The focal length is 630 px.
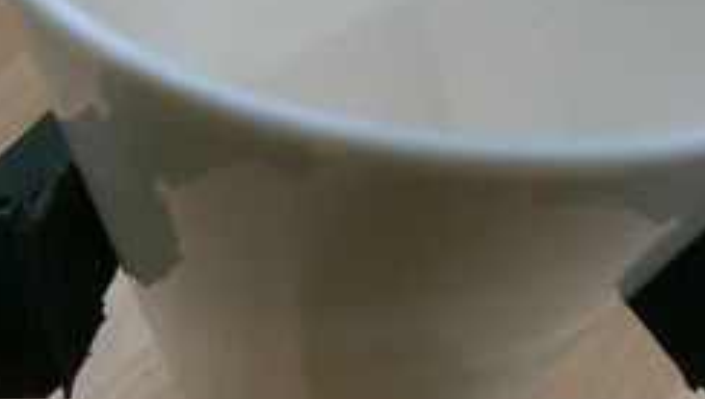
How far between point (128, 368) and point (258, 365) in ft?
0.238

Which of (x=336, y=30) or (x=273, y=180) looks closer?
(x=273, y=180)

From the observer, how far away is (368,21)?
108 mm

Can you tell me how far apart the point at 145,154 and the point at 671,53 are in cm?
7.1

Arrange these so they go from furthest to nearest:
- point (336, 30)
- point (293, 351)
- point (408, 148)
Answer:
point (336, 30) > point (293, 351) > point (408, 148)

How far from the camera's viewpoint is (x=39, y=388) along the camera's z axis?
0.076 metres

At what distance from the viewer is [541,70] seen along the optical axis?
100 mm

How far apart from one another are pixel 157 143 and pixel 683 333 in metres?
0.074

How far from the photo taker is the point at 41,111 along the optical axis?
16.7 cm

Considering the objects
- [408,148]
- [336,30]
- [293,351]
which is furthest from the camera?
[336,30]

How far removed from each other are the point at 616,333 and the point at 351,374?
99mm

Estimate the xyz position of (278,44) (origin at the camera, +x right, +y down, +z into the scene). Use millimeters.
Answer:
(-13, -27, 106)

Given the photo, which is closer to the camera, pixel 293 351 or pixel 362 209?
pixel 362 209

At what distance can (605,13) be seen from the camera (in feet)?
0.303

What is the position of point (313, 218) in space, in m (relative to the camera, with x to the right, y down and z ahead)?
(-0.003, 0.001, 0.047)

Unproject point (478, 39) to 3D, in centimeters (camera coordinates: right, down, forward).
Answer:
(2.1, -2.7, 10.4)

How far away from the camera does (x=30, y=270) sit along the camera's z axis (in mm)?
69

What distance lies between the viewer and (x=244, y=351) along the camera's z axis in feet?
0.228

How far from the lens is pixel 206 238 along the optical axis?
0.055 m

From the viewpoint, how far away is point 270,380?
0.239 ft

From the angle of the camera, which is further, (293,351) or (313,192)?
(293,351)

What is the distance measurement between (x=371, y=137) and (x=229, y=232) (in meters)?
0.018

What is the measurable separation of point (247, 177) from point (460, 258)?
18 millimetres
